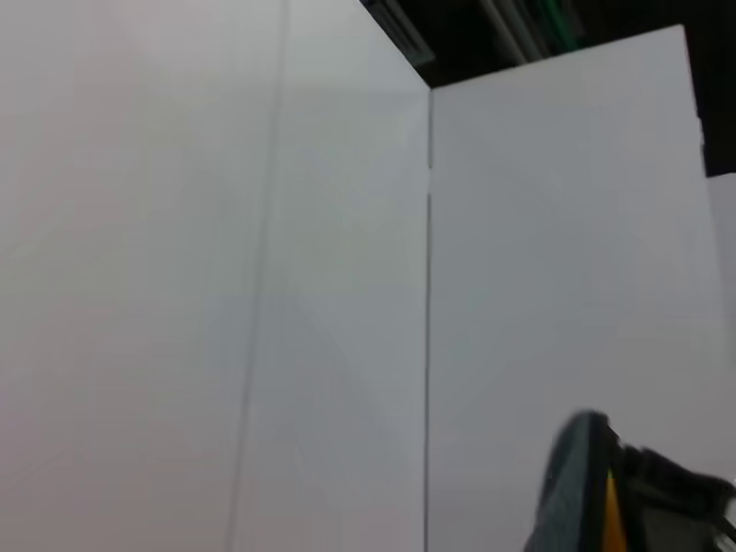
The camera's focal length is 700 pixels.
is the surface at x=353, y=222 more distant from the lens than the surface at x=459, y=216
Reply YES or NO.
NO

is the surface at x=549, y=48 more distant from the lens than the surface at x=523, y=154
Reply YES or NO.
YES

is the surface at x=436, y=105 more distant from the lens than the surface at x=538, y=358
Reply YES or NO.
YES

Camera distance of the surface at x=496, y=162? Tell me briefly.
Looks like 111.3 cm.

